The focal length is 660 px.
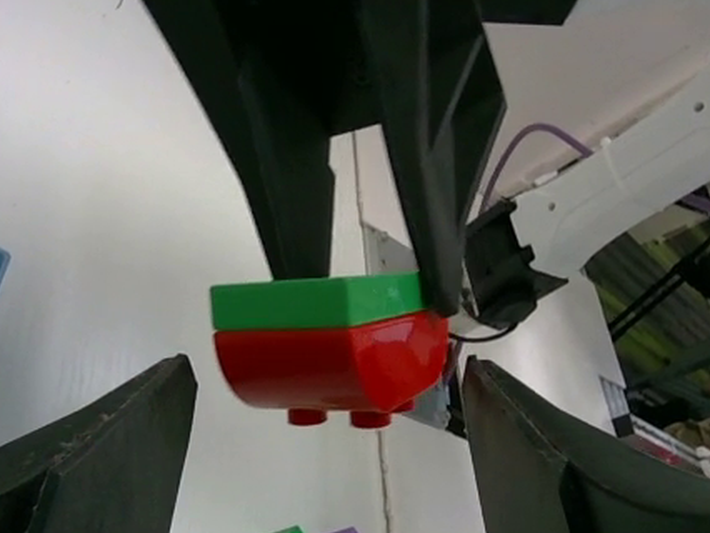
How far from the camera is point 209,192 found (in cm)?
52.2

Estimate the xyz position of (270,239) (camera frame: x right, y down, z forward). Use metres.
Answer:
(-0.022, -0.007, 0.169)

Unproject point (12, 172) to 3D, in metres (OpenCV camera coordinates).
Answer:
(-0.208, -0.057, 0.396)

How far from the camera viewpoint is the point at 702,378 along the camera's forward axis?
2.980 m

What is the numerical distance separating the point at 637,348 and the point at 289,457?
3.697m

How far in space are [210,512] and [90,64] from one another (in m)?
0.335

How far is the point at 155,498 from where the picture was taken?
0.126 meters

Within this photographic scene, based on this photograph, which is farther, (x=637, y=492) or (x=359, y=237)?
(x=359, y=237)

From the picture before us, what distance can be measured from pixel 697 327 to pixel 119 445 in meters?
4.847

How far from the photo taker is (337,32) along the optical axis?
19.0cm

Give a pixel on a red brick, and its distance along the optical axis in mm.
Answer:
(332, 367), 123 mm

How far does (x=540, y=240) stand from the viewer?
502 mm

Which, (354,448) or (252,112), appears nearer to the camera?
(252,112)

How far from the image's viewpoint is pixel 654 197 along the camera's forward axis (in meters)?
0.457

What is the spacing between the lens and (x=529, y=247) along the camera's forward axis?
508mm

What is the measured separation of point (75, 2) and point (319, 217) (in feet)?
1.403

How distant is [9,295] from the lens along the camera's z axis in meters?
0.358

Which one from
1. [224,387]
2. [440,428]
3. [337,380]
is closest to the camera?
[337,380]
